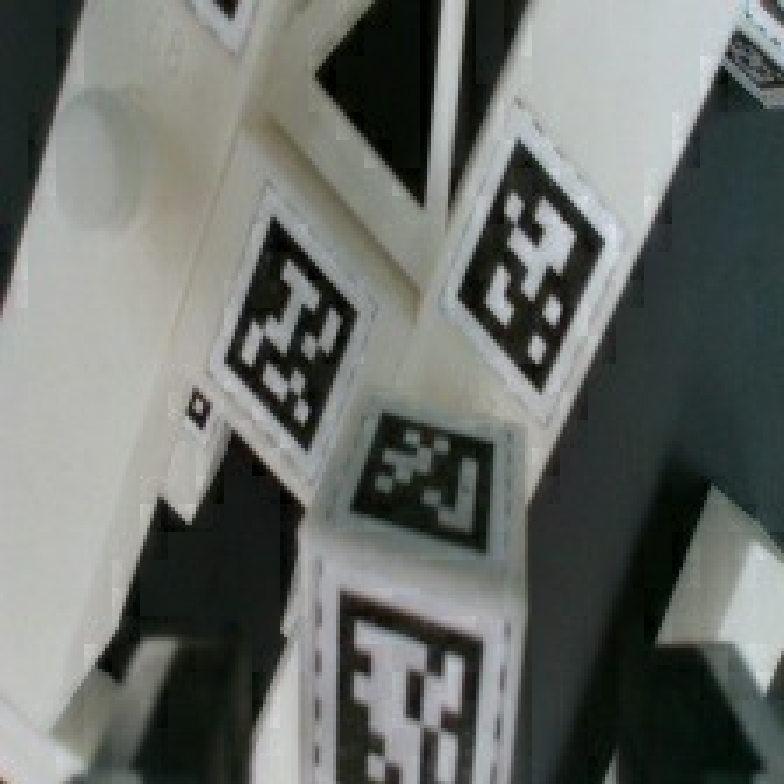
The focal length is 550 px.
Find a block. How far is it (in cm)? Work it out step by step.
Position in the image: (411, 624)
Edges: (302, 591), (523, 591)
Apparent size = 523 − 302 = 221 px
Physical size ≈ 3.1 cm
Depth = focal length × physical size / apparent size = 550 × 3.1 / 221 = 7.7 cm
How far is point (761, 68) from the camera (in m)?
0.167
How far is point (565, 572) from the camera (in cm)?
21.8
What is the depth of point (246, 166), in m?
0.109
